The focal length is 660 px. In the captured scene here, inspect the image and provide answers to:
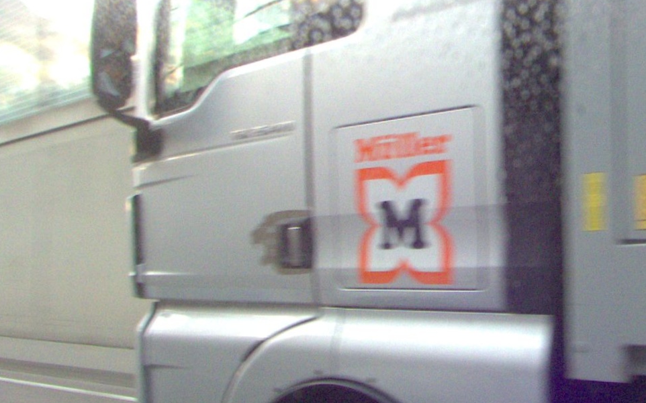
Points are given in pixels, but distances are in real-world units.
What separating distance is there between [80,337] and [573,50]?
11.2 meters

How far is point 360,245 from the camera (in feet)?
7.14

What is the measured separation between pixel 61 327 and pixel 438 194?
1143 cm

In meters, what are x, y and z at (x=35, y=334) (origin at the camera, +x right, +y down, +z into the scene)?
(-4.98, 2.31, 12.72)

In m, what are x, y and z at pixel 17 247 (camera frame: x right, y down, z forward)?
(-5.51, 0.87, 13.50)

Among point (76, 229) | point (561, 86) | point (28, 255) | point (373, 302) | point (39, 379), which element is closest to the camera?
point (561, 86)

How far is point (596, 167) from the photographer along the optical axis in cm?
164

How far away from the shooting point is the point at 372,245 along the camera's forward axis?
7.09 ft

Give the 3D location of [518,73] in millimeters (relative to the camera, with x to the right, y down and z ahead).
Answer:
(608, -386, 2007)

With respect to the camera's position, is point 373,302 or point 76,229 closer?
point 373,302

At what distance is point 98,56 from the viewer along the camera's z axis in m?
2.84

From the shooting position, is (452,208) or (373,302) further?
(373,302)

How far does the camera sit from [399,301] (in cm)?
211

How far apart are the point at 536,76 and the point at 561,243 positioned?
1.61 feet

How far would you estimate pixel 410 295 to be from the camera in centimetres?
210

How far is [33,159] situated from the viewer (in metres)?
13.4

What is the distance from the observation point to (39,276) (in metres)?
12.9

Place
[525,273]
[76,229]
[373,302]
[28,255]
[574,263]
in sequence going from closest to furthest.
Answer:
[574,263] → [525,273] → [373,302] → [76,229] → [28,255]

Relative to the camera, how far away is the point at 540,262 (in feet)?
6.18

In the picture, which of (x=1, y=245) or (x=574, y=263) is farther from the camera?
(x=1, y=245)

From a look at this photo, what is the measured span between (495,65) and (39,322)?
12304mm

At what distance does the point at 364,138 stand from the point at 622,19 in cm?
90

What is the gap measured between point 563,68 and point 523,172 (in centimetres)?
36
